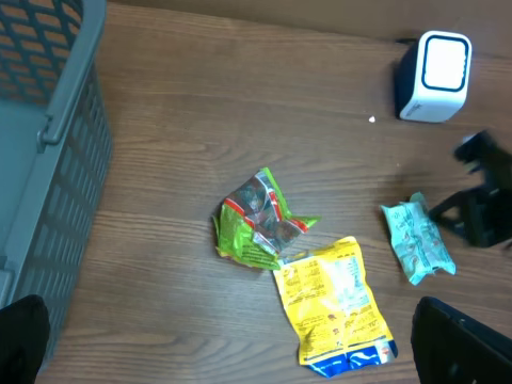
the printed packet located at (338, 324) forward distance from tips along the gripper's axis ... 27.6 centimeters.
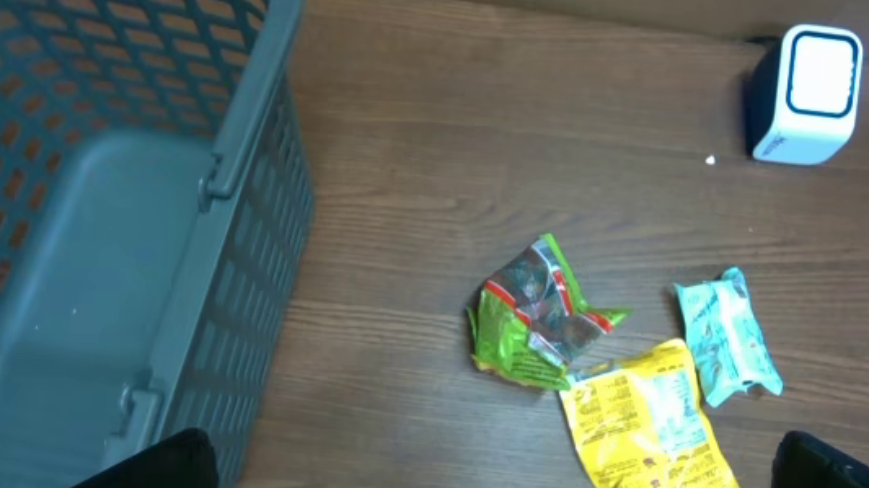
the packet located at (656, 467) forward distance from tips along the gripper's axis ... 28.0 centimeters.
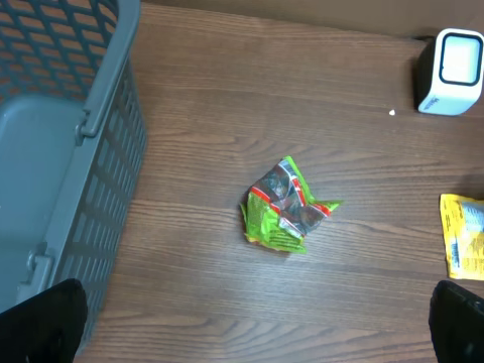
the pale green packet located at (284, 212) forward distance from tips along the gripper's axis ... 34.4 centimeters.
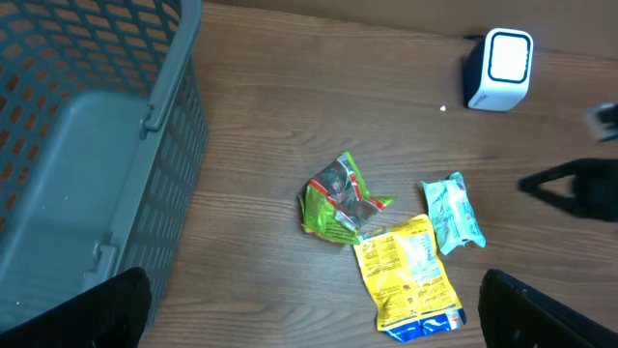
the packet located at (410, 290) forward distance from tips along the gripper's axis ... 28.0 centimeters.
